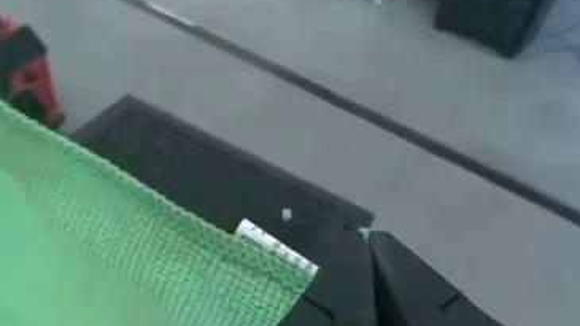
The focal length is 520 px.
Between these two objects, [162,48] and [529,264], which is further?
[162,48]

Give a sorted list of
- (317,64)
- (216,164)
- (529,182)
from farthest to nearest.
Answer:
(317,64)
(529,182)
(216,164)

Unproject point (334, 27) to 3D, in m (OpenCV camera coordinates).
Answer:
(0.226, -0.677, 2.588)

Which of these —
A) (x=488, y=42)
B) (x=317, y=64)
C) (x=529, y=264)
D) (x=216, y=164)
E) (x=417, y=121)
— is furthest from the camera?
(x=488, y=42)

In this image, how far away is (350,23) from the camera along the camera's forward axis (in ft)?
8.641

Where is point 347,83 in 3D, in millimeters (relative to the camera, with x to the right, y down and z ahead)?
(253, -347, 2258)

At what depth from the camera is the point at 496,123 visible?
2193 mm

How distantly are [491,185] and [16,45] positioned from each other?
65.13 inches

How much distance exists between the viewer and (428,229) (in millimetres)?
1720

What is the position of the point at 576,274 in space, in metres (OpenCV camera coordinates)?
(0.941, 0.365, 1.655)

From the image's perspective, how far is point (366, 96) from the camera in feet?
7.244

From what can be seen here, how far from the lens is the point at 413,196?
71.76 inches

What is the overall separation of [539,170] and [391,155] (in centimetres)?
60.4

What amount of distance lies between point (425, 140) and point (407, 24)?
91.0cm

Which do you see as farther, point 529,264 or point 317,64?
point 317,64

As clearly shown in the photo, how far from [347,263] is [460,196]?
1866 millimetres

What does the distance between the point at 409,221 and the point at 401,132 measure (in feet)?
1.534

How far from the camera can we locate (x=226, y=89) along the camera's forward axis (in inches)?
83.74

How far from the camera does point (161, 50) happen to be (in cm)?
227.5

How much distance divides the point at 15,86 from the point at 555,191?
6.258 ft

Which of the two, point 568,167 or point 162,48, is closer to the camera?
point 568,167

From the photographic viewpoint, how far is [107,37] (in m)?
2.293

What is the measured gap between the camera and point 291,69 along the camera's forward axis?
7.499 feet
